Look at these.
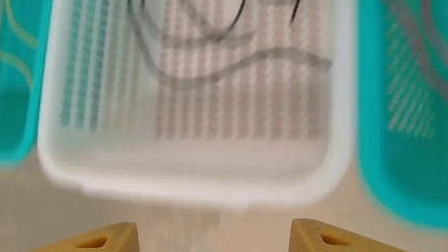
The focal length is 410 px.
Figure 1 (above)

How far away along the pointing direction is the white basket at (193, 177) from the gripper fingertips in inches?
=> 5.8 inches
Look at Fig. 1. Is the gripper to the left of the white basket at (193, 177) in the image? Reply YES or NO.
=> NO
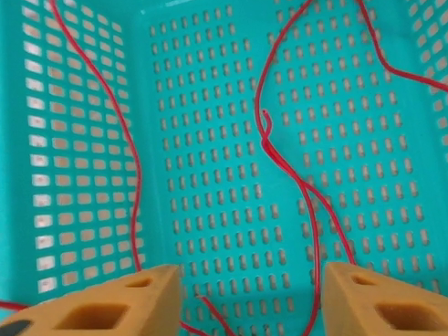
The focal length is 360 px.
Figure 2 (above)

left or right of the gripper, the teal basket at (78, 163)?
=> left
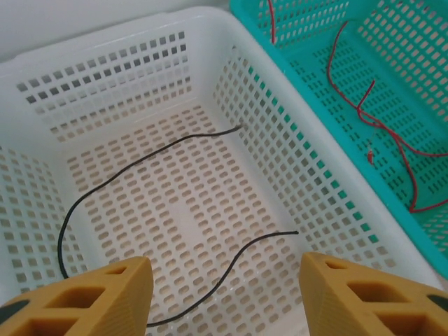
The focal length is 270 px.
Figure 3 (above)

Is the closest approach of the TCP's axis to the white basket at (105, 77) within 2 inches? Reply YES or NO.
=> NO
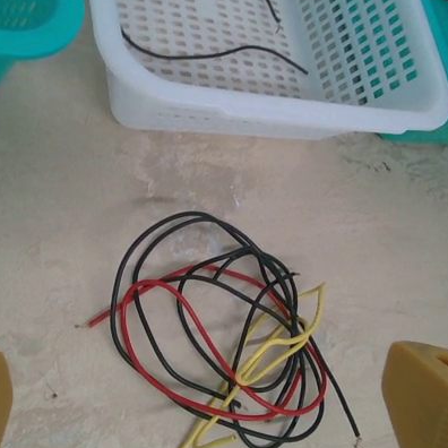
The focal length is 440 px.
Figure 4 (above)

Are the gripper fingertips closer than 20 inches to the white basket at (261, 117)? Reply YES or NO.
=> YES
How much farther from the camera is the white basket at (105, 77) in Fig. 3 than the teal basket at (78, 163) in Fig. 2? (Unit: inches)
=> 2.5 inches
